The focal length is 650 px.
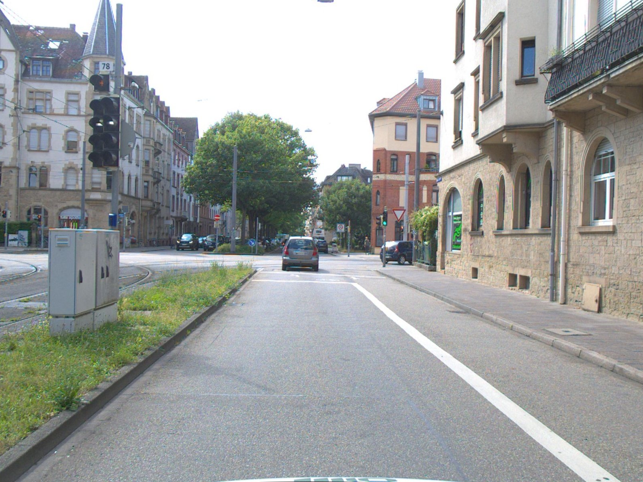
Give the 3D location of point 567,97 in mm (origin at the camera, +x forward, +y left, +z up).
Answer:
(14566, -5489, 3054)

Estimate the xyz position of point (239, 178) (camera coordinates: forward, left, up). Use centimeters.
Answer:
(6195, 786, 567)

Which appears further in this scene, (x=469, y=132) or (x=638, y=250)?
(x=469, y=132)

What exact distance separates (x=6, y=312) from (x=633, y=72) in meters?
12.2

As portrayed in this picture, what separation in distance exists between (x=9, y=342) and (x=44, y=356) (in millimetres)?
1474

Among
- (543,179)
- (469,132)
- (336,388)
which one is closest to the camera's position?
(336,388)

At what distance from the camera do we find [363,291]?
19.4 meters

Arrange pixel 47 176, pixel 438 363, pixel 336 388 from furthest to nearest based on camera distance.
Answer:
pixel 47 176, pixel 438 363, pixel 336 388

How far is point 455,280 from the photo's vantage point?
82.4 feet

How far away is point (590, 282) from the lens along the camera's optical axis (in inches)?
587

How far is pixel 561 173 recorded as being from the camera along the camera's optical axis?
1685 cm

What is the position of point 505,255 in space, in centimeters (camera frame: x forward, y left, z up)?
(2113, -597, -44)

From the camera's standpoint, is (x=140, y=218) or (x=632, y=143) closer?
(x=632, y=143)

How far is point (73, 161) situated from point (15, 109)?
6.96 meters

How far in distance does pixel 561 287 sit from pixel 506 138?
4419 mm

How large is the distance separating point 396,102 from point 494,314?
193 feet

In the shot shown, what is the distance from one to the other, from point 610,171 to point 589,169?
1.64ft

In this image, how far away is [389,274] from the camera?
2936 cm

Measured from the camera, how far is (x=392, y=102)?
7077 centimetres

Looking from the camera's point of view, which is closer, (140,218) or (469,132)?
(469,132)

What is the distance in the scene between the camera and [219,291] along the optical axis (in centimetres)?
1612

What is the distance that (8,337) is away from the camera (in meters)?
8.73

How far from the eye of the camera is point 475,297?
17.9m
